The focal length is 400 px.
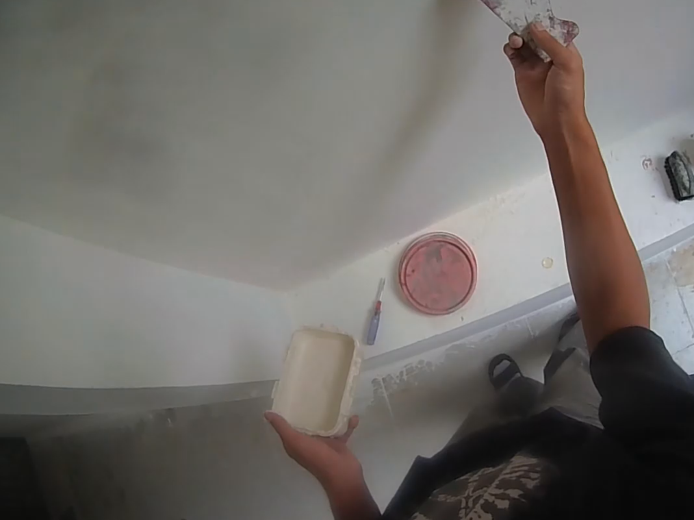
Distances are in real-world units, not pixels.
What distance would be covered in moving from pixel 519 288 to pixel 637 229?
32.7cm

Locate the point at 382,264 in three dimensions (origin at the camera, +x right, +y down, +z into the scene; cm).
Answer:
(9.0, 1.2, 100.6)

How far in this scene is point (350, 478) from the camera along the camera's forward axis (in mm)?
410

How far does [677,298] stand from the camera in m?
1.073

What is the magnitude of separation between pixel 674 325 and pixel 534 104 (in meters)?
1.261

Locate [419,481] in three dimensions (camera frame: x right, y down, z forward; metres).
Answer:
(0.073, 0.261, 0.412)

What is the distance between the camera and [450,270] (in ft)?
2.917

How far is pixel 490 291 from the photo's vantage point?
86.6 cm

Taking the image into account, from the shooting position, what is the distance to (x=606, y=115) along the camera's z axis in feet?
2.558

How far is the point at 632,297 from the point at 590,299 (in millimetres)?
45

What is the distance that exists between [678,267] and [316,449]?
1423 millimetres

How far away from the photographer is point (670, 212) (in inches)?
28.25

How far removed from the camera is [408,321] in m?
0.923

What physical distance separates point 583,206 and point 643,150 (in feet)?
2.231

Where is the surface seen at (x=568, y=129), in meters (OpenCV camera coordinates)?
(0.211, -0.127, 0.328)

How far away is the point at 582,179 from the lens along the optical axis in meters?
0.333

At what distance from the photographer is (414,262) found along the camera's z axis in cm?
93.3
